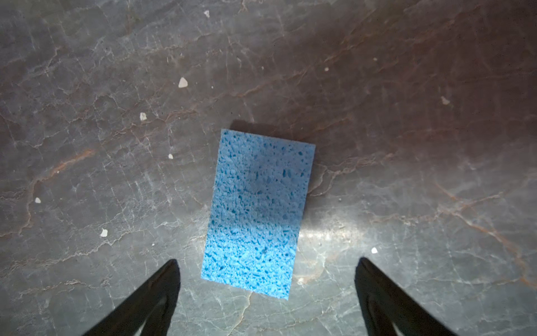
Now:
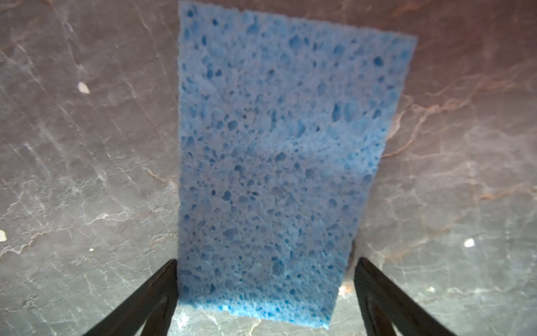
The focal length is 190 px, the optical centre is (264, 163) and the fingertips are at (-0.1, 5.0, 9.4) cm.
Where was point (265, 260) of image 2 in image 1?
[251, 249]
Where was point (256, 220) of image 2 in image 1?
[247, 225]
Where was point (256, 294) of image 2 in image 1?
[246, 271]
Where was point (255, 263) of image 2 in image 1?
[246, 250]
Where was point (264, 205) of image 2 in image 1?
[252, 216]
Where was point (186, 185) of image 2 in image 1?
[214, 204]
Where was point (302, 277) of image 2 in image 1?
[271, 261]
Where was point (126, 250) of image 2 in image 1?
[173, 246]
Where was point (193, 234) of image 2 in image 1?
[215, 231]
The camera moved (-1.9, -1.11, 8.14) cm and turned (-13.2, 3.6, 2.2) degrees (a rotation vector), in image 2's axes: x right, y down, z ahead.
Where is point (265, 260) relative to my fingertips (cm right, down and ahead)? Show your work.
In image 1: (251, 249)
Lens distortion: small
With the camera's turn undone = (251, 249) rotated by (13.2, -3.6, -2.2) degrees = (243, 201)
Shift in y = 201 - 260 = -59 px
Pixels from centre = 201 - 163 = 38 px
Depth = (focal length × move down - pixels from centre × move ahead) / shift = (190 × (-1.11) - 38 × 8.14) / (-59) = (-210.9 - 309.32) / (-59) = -520.22 / (-59) = 8.8 cm
Right of the camera ≈ 0.1 cm
Down from the camera ≈ 4.2 cm
From the fingertips = (right, down, depth) - fingertips = (0.1, 4.2, 8.8) - (-0.1, 5.0, 9.4) = (0.2, -0.8, -0.6) cm
Is that point where the fingertips would close? maybe
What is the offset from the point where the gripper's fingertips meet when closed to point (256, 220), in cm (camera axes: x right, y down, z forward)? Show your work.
In image 1: (247, 225)
Lens distortion: small, but non-square pixels can throw off triangulation
Depth by eye ≈ 7.9 cm
Right of the camera ≈ -0.3 cm
Down from the camera ≈ 2.2 cm
From the fingertips = (right, down, depth) - fingertips = (-0.3, 2.2, 7.9) - (-0.1, 5.0, 9.4) = (-0.2, -2.8, -1.5) cm
Is that point where the fingertips would close? no
